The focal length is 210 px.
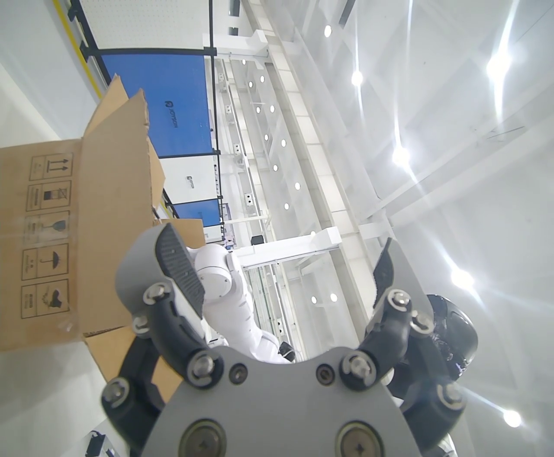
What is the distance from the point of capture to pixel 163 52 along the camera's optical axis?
181.4cm

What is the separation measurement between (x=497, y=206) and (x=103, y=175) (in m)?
4.07

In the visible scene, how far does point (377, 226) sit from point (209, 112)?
12.704 feet

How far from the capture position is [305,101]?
5707mm

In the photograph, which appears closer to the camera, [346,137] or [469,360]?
[469,360]

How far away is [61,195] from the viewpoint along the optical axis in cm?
22.0

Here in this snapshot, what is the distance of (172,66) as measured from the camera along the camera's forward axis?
1942 millimetres

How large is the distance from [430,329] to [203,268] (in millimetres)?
396

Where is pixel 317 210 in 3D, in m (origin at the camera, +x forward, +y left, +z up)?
(5.681, -0.964, 0.482)

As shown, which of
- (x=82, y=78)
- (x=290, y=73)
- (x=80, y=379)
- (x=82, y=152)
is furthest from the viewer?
(x=290, y=73)

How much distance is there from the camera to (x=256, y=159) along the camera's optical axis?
723.9 cm

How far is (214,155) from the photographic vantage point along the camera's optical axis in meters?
3.11

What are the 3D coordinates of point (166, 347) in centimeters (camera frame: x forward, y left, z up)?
(6.7, 3.9, -4.0)

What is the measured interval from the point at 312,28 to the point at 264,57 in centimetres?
184.1

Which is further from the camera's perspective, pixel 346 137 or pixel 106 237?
pixel 346 137

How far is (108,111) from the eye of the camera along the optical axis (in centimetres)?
27.9

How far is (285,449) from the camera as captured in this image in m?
0.05

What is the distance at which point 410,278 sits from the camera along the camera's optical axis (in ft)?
0.30

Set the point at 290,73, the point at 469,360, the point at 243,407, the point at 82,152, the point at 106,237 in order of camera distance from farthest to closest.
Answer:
1. the point at 290,73
2. the point at 469,360
3. the point at 82,152
4. the point at 106,237
5. the point at 243,407

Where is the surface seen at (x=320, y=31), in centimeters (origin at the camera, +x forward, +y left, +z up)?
(487.8, -92.9, 487.7)

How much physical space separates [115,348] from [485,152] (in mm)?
4391

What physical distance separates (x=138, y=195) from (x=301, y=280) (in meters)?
6.79

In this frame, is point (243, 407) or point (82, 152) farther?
point (82, 152)
